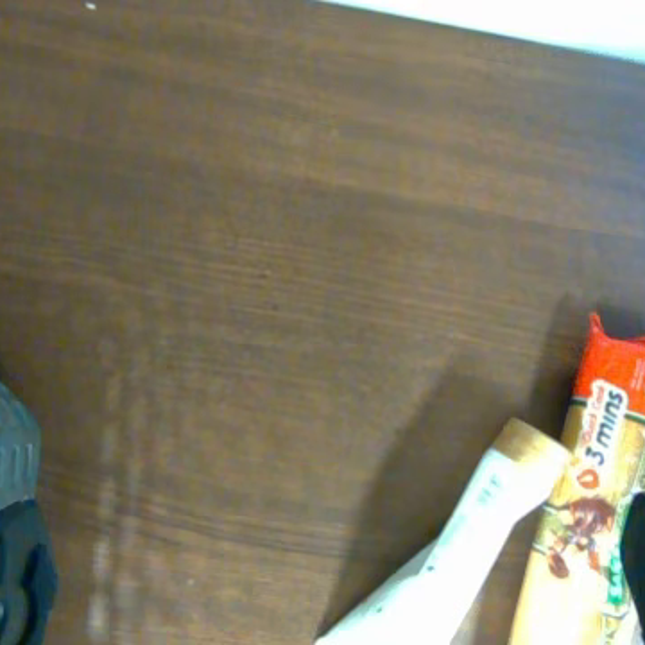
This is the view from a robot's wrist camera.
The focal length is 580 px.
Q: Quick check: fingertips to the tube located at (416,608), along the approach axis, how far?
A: 0.187 meters
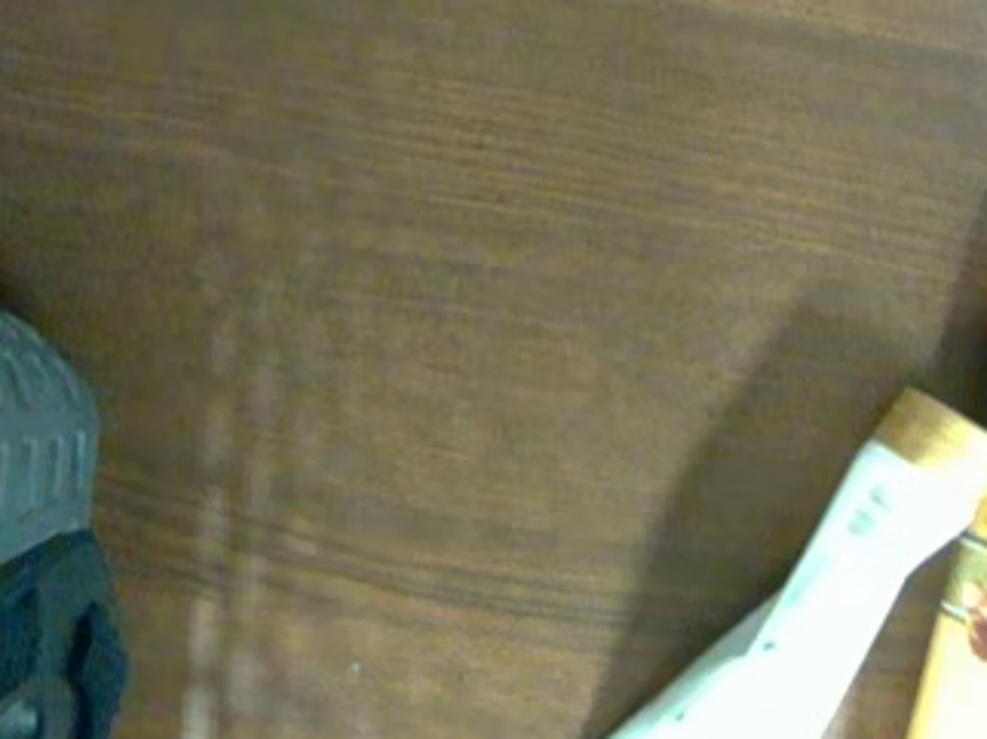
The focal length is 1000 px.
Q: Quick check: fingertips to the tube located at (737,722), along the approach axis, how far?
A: 0.204 meters
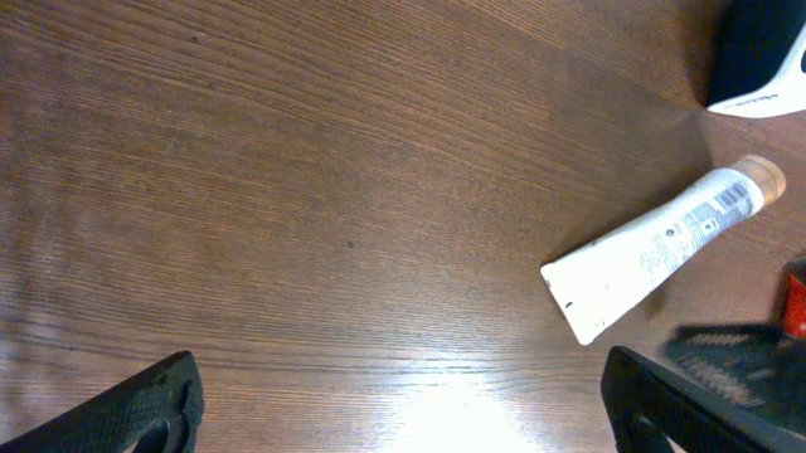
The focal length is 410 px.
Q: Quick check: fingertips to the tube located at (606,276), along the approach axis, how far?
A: 0.222 meters
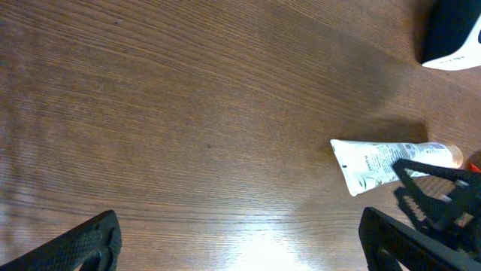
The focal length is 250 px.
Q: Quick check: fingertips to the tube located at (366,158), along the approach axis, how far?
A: 0.214 meters
